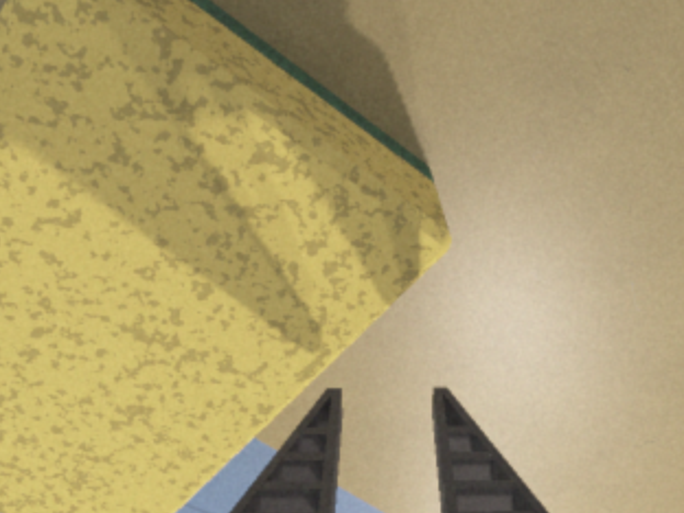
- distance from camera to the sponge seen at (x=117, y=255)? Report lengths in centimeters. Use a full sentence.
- The camera sees the sponge seen at (x=117, y=255) at a depth of 10.8 cm.
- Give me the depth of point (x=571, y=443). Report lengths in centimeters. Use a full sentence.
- Point (x=571, y=443) appears at a camera distance of 18.0 cm.
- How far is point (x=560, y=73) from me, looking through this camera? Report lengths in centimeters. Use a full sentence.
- From the lens, point (x=560, y=73) is about 12.0 cm away.
